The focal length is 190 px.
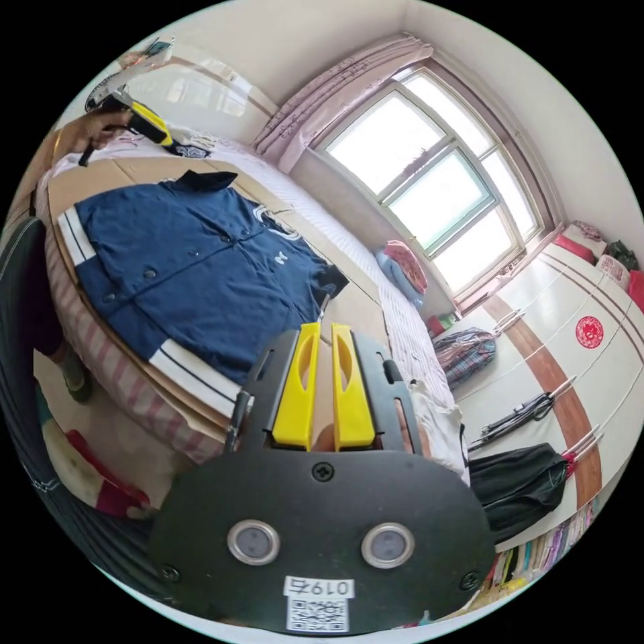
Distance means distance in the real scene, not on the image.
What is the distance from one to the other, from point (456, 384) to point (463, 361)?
0.971 feet

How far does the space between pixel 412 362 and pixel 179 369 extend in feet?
3.478

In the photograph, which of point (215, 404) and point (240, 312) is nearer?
point (215, 404)

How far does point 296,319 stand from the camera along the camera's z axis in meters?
0.453

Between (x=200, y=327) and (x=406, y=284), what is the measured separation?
2.151 meters

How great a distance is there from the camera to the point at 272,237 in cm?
61.0

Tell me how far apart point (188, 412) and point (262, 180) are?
153.1cm

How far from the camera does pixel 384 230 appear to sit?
2212 millimetres

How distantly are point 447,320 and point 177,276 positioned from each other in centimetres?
329.4

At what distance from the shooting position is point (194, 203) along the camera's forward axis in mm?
404

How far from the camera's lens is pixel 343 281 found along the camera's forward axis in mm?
644

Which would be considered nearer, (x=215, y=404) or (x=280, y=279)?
(x=215, y=404)

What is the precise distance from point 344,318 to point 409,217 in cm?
261.9

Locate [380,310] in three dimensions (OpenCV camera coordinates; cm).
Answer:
(32.8, -9.7, 100.7)

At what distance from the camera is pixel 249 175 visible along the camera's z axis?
95.4 cm

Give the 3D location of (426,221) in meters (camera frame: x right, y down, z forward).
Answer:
(1.576, -1.587, 2.299)

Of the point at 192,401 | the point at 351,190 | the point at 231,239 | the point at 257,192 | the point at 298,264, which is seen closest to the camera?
the point at 192,401

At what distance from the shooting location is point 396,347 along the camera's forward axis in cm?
94.2

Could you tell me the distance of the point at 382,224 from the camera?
217.6 cm

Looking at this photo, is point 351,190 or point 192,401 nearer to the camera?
point 192,401

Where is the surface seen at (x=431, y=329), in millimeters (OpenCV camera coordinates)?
(1768, 20, 2724)

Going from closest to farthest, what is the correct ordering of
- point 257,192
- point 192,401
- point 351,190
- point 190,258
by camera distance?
1. point 192,401
2. point 190,258
3. point 257,192
4. point 351,190

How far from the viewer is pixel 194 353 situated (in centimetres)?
25.1
